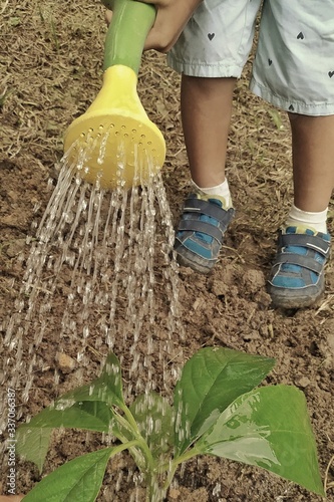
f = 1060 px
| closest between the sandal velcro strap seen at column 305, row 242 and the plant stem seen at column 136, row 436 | The plant stem. |
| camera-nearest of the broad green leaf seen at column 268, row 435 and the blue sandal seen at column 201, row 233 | The broad green leaf. |
